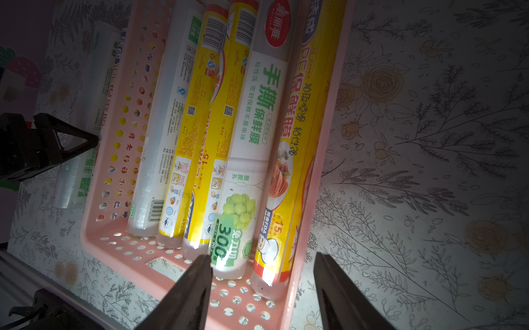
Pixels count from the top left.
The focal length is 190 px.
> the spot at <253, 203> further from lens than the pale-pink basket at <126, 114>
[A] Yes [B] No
B
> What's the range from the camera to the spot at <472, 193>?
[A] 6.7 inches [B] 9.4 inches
A
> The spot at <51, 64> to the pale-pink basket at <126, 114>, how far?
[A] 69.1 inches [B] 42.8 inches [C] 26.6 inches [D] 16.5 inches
D
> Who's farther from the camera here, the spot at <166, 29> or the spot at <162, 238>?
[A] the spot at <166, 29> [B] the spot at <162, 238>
A
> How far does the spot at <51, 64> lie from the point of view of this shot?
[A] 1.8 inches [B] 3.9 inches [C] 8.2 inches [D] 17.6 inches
D
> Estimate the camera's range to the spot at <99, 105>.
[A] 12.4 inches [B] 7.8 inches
A
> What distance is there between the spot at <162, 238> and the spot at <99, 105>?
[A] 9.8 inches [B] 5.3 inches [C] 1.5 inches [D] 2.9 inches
A
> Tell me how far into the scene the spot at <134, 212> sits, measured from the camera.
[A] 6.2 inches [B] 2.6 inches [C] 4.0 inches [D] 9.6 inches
D
